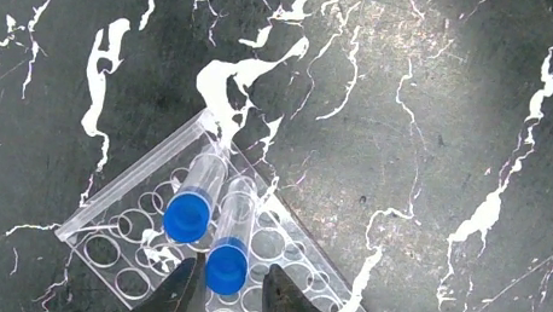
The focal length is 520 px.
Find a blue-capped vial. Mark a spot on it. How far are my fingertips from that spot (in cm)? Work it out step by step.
Where the fingertips would meet: at (230, 270), depth ≈ 14.9 cm
Blue-capped vial: at (190, 208), depth ≈ 15.0 cm
Ahead = object depth - fingertip depth = 15.0 - 14.9 = 0.1 cm
Right of the fingertips ≈ -1.2 cm
Down from the fingertips ≈ -1.8 cm
Total distance = √(ahead² + right² + down²) = √(0.1² + (-1.2)² + (-1.8)²) = 2.2 cm
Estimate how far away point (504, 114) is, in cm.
21.5
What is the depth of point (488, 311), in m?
0.248
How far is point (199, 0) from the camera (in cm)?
20.8
